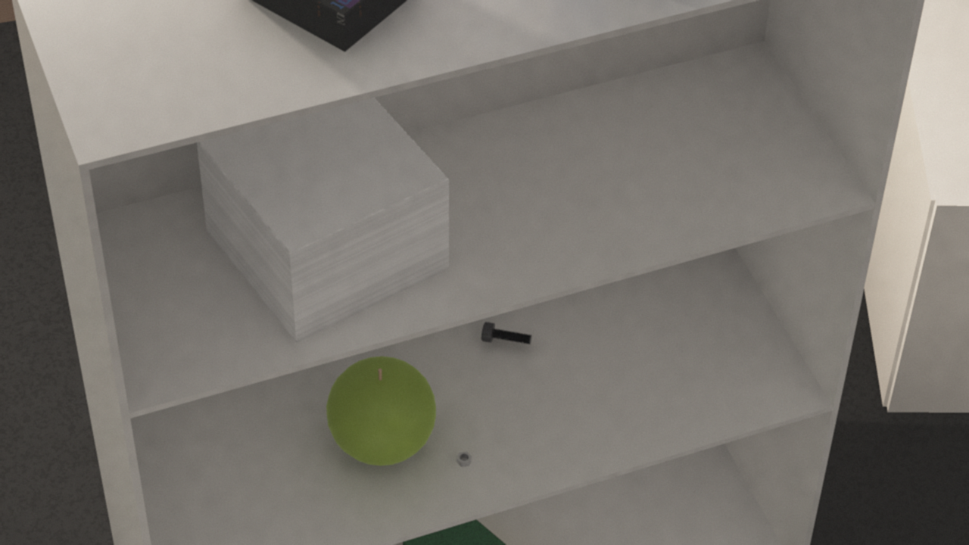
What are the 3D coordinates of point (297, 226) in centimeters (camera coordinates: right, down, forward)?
(-11.4, -2.8, 137.8)

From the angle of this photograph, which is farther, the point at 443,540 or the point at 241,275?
the point at 443,540

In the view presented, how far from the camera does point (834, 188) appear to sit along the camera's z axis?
1524 millimetres

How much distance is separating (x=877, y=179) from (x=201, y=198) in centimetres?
44.9

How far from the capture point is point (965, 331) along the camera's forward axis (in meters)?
1.880

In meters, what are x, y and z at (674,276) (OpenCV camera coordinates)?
(0.147, 0.003, 1.762)

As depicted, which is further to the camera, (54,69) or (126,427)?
(126,427)

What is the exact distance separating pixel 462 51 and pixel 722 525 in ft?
2.312

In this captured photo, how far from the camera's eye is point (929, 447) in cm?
193.5

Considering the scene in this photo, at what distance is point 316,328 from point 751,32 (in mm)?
403

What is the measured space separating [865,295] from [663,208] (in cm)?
58.7

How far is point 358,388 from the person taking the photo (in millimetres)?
1593

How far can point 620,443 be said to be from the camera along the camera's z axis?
5.422 feet

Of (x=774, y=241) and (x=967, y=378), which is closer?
(x=774, y=241)

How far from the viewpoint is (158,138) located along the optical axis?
48.75 inches

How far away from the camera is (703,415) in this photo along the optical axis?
1.670m

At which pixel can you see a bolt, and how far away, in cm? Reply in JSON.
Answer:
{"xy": [503, 334], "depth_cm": 170.7}

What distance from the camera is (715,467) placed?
191.2cm
